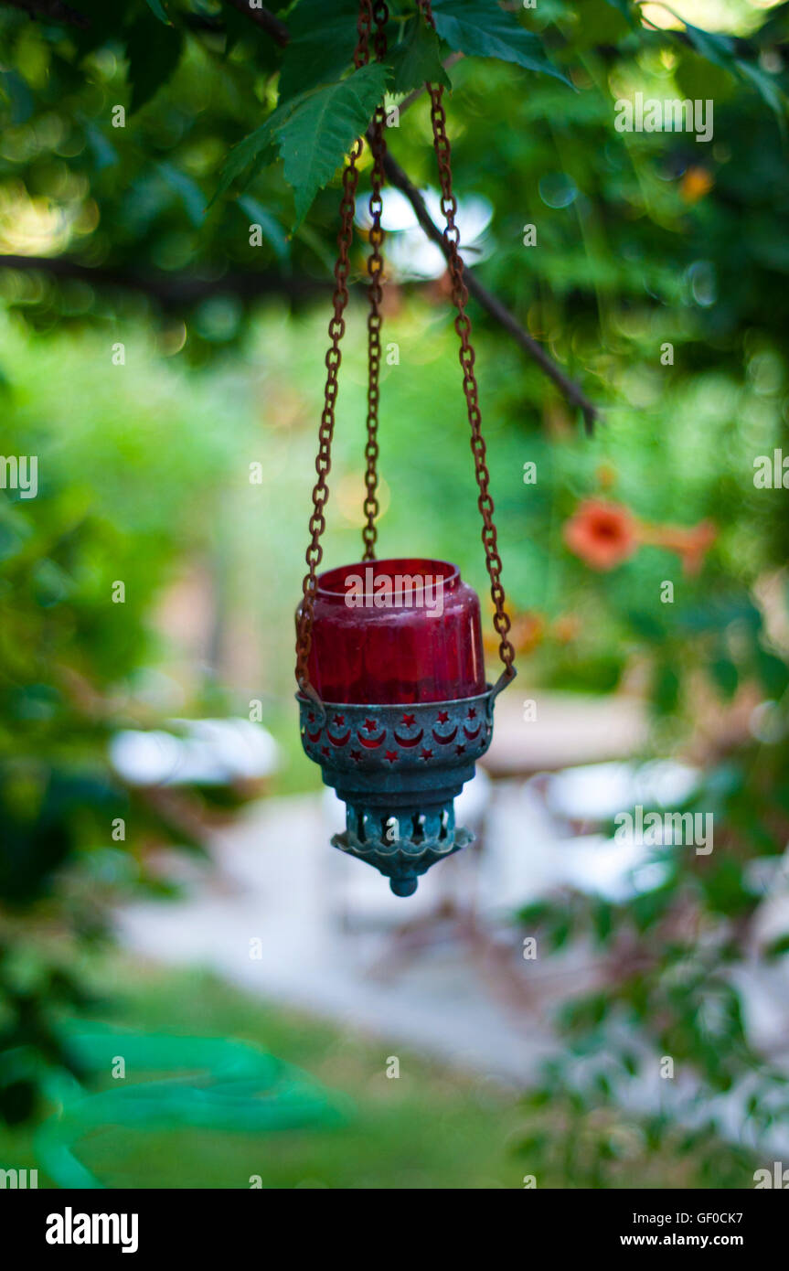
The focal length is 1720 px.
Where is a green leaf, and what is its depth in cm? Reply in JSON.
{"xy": [326, 131], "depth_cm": 68.3}
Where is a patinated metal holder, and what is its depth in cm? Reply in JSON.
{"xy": [400, 774], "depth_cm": 78.1}
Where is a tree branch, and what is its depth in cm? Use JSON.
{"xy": [491, 297], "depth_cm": 92.1}
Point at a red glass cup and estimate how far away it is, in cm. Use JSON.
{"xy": [395, 633], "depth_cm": 78.0}
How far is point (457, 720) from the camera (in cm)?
78.7
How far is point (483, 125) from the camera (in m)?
1.334
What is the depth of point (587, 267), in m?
1.357
